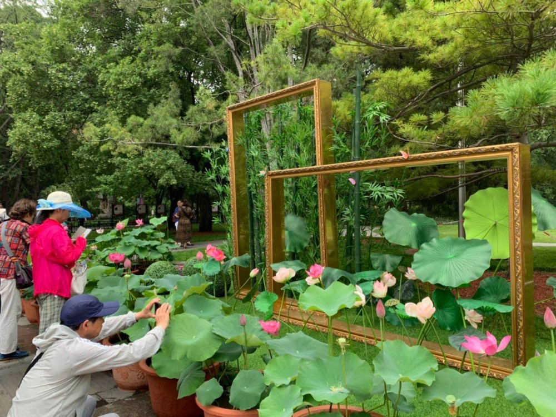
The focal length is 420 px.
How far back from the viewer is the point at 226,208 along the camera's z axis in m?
5.07

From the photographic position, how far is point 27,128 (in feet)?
31.7

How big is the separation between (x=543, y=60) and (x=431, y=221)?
1.19 metres

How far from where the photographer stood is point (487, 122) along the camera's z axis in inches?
113

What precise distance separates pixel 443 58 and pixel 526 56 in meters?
0.62

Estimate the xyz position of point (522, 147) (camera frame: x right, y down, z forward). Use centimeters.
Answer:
(129, -32, 221)

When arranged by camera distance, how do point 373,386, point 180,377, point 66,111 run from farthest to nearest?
1. point 66,111
2. point 180,377
3. point 373,386

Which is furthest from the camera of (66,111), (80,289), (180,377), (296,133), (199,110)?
(66,111)

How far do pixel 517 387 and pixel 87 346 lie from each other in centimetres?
144

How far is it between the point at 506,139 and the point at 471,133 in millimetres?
2103

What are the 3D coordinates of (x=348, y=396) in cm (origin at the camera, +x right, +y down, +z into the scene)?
(41, 108, 240)

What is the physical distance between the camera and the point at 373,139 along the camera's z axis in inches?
166

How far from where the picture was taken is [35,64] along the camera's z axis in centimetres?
1015

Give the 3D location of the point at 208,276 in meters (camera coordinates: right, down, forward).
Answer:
(-0.78, 0.76, 4.74)

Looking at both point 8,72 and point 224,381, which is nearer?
point 224,381

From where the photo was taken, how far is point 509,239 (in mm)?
2477

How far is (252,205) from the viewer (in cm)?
449

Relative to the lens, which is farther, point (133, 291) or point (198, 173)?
point (198, 173)

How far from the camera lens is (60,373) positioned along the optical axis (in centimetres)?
157

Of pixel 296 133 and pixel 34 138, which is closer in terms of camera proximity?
pixel 296 133

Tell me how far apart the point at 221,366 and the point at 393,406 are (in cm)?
105

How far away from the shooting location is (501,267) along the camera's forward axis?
16.8 feet

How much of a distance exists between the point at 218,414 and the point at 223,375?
403 millimetres
